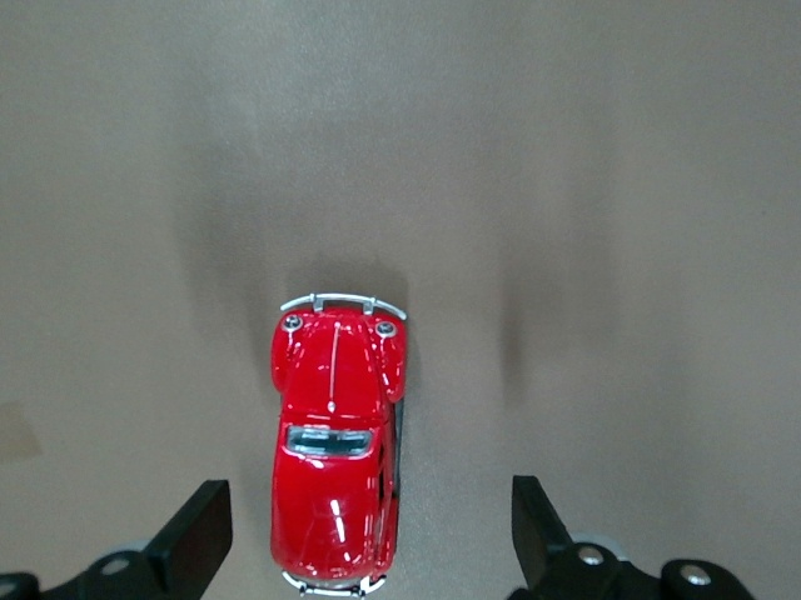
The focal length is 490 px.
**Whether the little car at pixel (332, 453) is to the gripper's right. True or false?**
false

